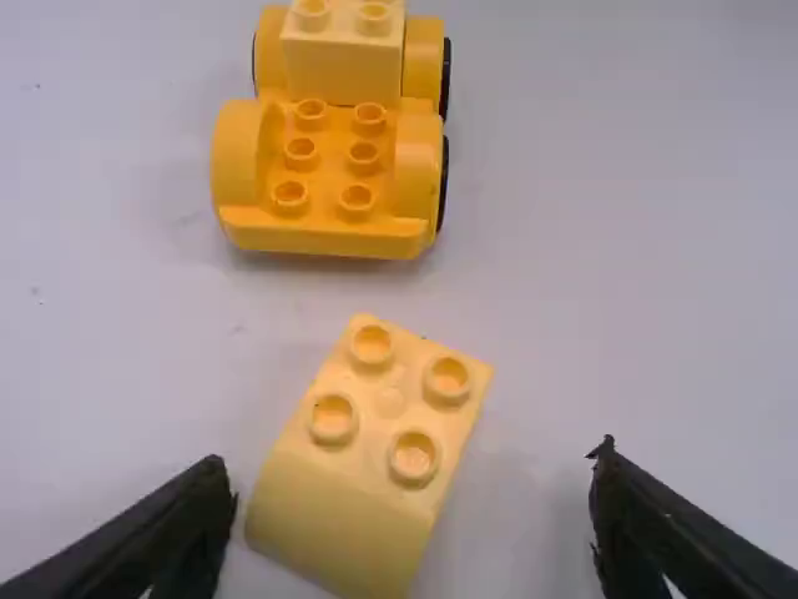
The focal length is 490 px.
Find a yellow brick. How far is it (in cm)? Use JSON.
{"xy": [353, 486], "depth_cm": 8.4}
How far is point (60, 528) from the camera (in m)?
0.096
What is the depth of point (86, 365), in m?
0.114
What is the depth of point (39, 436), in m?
0.105
